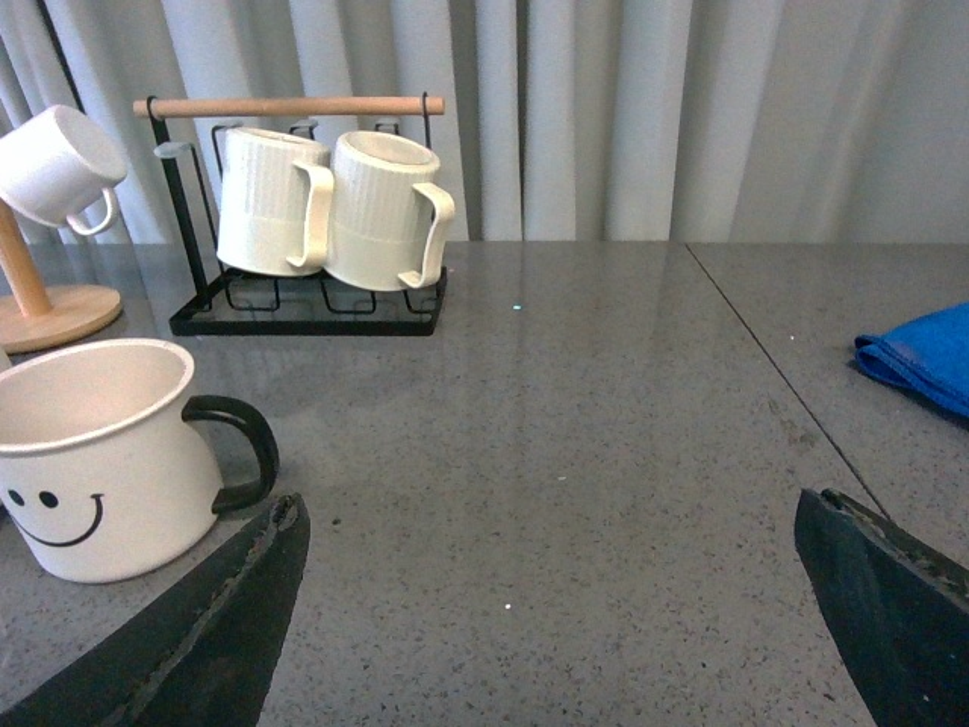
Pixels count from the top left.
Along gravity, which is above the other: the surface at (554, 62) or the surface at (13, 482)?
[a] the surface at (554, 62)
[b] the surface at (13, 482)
a
